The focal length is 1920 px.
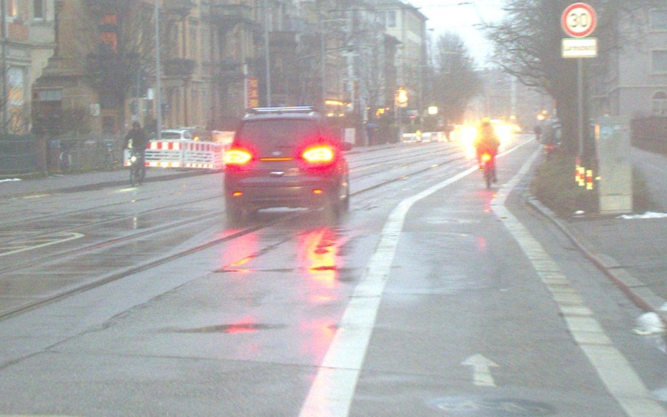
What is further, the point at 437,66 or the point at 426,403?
the point at 437,66

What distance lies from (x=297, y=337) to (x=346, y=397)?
2.63m

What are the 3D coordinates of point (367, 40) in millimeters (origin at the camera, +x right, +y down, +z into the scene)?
(608, -2958, 33871)

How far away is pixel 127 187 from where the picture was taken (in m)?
69.1

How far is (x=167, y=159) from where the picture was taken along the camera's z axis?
2712 inches

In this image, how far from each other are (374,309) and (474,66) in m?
18.5

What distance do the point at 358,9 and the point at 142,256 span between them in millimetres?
36342

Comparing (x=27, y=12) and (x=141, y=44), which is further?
(x=27, y=12)

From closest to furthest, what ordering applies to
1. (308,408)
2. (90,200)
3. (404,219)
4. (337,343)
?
1. (308,408)
2. (337,343)
3. (404,219)
4. (90,200)

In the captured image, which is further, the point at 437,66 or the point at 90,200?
the point at 90,200

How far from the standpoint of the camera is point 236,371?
12.1 meters

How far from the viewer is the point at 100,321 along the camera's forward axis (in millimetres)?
14979

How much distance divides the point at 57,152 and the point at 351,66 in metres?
36.6

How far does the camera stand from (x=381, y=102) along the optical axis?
111ft

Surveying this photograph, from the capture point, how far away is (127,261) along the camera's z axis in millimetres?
69001

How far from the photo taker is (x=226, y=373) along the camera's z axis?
11.8m

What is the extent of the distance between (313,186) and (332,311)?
14004 millimetres

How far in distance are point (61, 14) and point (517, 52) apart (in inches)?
1901

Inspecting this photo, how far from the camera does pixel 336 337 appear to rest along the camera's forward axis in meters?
13.7

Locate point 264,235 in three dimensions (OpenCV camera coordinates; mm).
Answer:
(-1066, 416, 29932)

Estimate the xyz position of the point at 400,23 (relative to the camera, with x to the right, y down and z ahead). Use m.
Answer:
(1.19, -3.23, 33.65)

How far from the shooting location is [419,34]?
111 feet

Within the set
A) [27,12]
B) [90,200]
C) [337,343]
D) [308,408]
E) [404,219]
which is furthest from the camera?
[27,12]
